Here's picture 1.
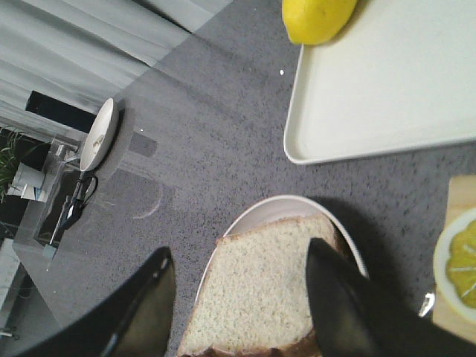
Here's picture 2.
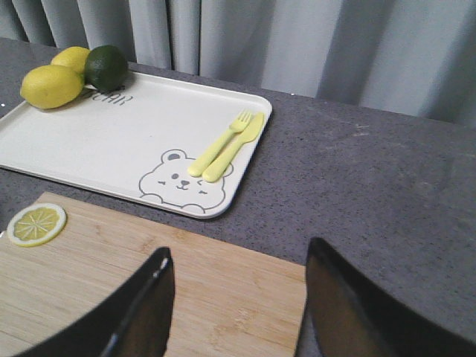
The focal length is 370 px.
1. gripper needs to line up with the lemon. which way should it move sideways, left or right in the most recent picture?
left
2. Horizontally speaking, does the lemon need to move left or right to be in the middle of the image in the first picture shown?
left
